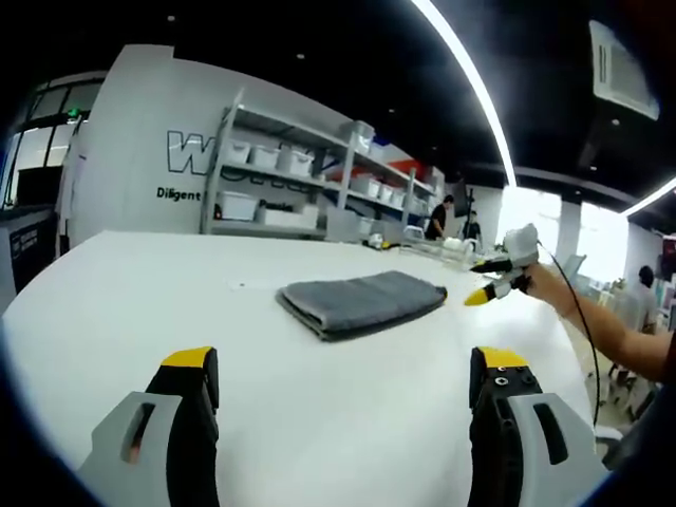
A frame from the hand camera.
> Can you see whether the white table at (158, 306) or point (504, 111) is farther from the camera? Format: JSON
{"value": "point (504, 111)"}
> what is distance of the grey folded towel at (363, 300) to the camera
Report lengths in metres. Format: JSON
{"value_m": 0.36}
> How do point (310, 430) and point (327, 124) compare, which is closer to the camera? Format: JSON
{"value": "point (310, 430)"}
